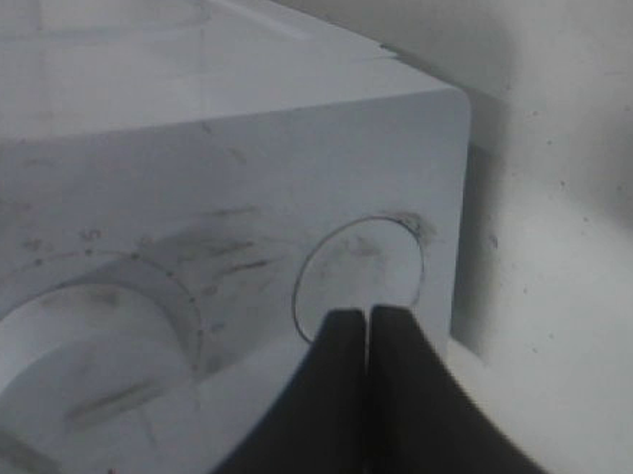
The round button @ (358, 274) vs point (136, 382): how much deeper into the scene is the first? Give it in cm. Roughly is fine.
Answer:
Something like 4 centimeters.
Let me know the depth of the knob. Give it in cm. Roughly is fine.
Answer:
I'd say 13 centimeters.
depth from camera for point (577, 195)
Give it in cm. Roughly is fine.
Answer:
Close to 17 centimeters.
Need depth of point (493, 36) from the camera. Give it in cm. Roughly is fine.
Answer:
Point (493, 36) sits about 18 centimeters away.
